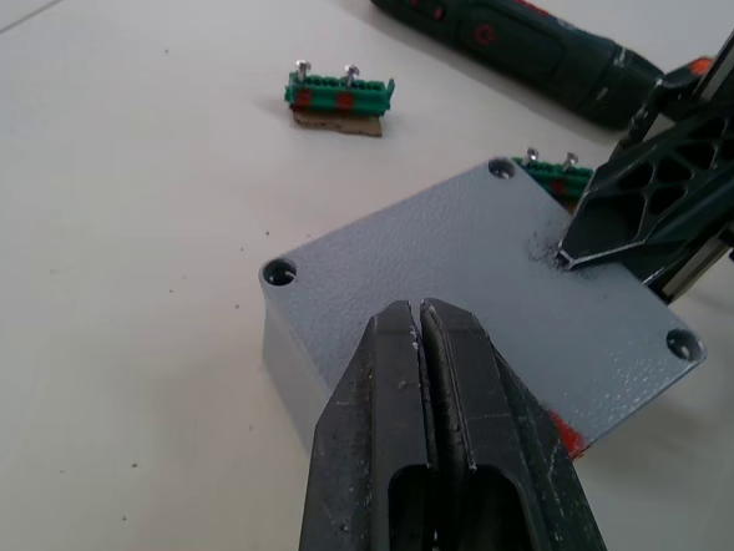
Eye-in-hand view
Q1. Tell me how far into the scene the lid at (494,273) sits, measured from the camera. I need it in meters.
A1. 0.114

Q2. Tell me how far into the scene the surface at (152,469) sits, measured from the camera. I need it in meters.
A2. 0.130

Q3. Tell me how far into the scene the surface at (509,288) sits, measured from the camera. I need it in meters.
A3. 0.112

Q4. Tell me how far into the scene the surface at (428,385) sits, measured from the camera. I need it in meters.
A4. 0.071

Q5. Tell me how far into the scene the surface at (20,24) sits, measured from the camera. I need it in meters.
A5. 0.205

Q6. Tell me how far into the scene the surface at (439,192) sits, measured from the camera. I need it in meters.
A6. 0.128

